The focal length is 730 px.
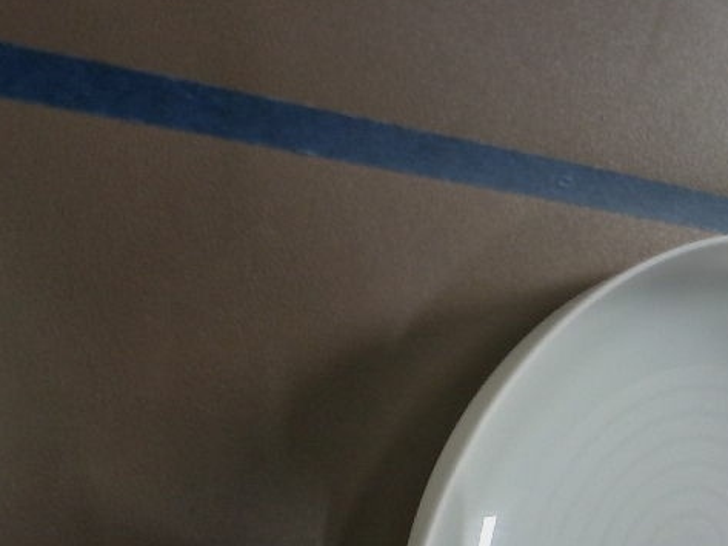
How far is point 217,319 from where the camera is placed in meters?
0.149

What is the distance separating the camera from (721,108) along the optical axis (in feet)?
0.632

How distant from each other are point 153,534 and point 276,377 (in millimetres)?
40

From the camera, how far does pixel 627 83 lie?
181 mm

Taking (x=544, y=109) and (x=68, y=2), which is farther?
(x=544, y=109)

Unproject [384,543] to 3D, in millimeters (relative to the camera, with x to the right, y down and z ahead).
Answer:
(5, 63, 166)

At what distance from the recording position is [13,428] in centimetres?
13.6

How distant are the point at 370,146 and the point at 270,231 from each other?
0.094ft

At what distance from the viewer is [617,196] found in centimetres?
18.3

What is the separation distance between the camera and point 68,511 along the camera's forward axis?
141mm

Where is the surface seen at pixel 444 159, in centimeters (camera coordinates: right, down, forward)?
(1.8, -2.6, 16.5)

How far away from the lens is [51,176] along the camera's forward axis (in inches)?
5.36

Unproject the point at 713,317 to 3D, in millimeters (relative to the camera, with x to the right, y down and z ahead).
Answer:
(90, 12, 185)

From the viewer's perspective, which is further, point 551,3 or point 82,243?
point 551,3

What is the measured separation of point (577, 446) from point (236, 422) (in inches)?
3.32

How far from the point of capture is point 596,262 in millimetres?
182

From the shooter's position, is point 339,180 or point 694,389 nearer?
point 339,180

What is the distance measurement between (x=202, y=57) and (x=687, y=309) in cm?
13.0

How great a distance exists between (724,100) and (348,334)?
121 mm

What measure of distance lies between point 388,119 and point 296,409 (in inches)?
2.61

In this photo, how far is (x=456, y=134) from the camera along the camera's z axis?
0.165 meters
